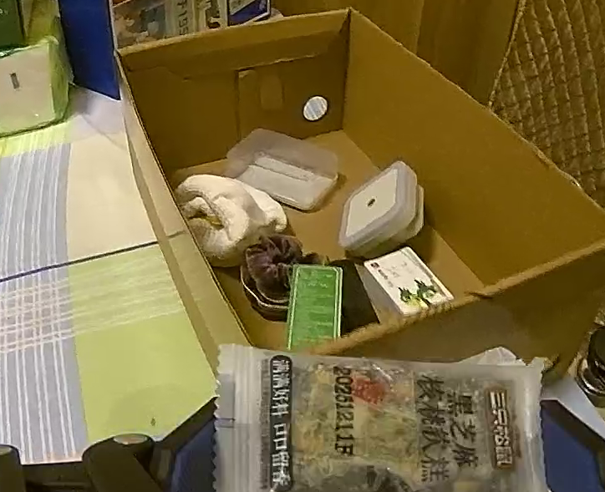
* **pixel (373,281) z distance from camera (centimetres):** 43.4
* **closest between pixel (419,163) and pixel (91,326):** pixel (91,326)
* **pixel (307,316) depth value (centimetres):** 36.4
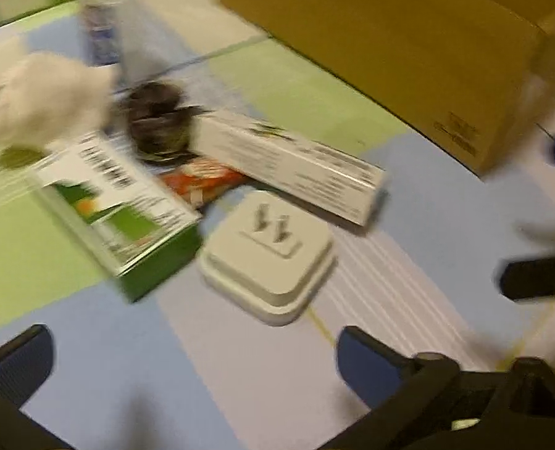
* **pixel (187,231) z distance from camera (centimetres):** 25.4
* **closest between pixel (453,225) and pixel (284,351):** pixel (284,351)
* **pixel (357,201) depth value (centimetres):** 27.4
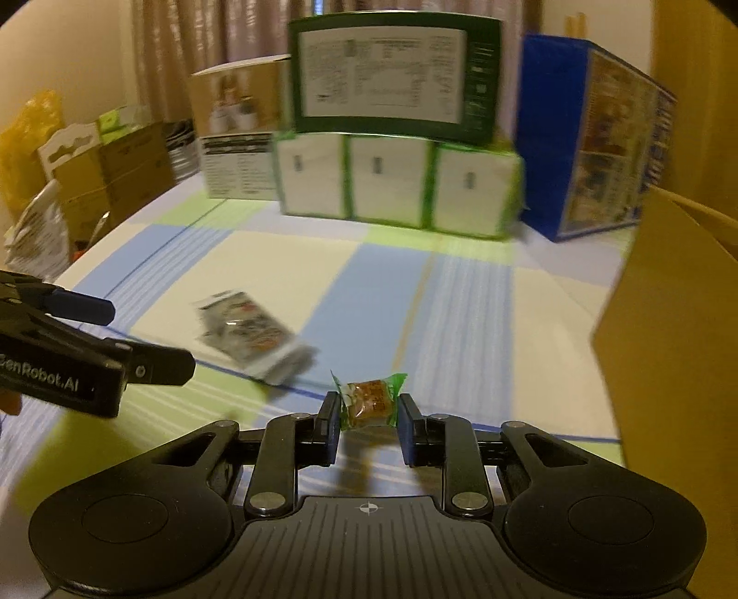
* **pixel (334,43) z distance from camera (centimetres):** 24.5
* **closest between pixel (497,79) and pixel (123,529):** pixel (123,529)
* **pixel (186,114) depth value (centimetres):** 131.9
